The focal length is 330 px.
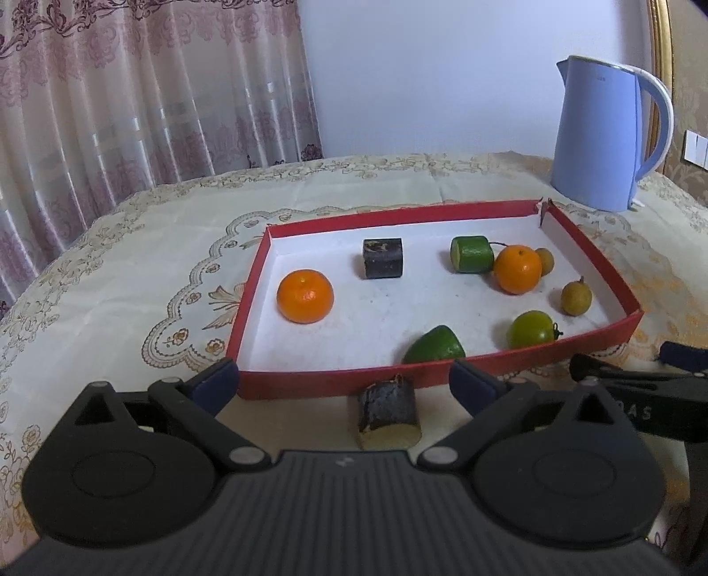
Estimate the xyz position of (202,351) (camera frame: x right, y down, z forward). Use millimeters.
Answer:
(-115, 58, 247)

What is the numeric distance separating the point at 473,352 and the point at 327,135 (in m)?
1.23

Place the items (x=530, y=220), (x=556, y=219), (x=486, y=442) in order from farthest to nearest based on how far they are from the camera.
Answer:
(x=530, y=220) > (x=556, y=219) > (x=486, y=442)

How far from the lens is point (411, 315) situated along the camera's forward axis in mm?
254

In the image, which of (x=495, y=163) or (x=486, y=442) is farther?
(x=495, y=163)

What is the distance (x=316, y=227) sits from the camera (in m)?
0.33

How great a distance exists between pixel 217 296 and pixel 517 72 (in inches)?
43.95

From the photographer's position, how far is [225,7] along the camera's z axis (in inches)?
29.84

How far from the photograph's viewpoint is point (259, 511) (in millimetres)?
44

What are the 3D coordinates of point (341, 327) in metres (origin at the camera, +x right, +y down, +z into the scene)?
(-0.002, 0.036, 0.252)

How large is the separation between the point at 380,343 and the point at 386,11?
3.792 ft

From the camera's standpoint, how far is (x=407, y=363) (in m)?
0.20

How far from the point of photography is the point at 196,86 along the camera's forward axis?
2.574 feet

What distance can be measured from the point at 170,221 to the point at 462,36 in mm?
1032

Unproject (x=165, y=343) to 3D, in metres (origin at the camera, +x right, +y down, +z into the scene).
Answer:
(-0.158, 0.056, 0.258)

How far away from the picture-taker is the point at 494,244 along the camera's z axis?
0.32 metres

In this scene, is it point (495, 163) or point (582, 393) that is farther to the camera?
point (495, 163)

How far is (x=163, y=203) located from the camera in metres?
0.55

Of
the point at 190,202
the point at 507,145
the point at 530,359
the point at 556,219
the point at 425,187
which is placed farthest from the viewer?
the point at 507,145

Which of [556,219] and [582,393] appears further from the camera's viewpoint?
[556,219]

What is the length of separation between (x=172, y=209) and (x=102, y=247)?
144mm

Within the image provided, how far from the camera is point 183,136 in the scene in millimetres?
847

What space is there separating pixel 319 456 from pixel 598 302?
0.29 metres
